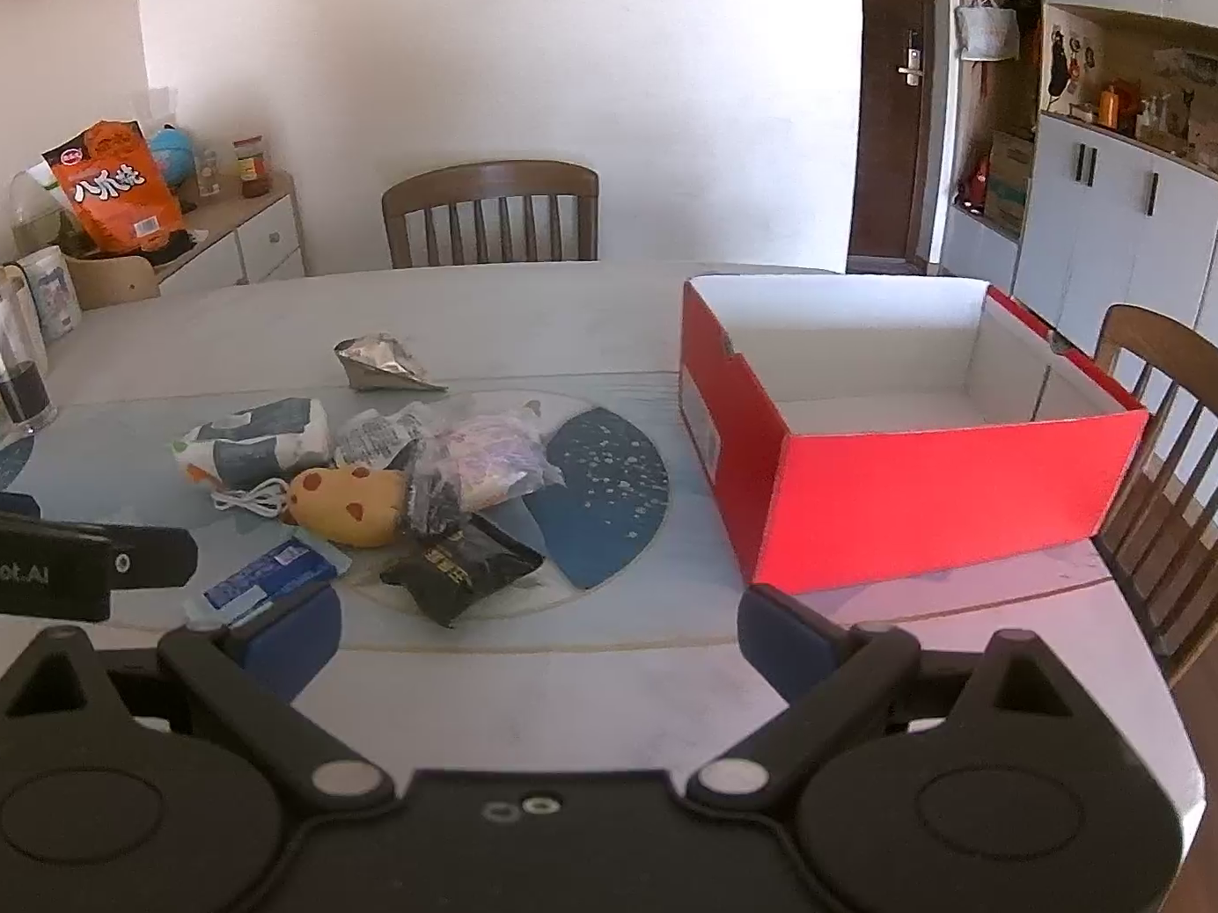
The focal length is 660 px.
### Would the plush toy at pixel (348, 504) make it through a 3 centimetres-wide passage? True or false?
false

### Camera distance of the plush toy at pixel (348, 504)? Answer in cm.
35.9

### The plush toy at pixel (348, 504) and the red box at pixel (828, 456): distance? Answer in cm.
25.4

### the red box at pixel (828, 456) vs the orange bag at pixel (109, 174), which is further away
orange bag

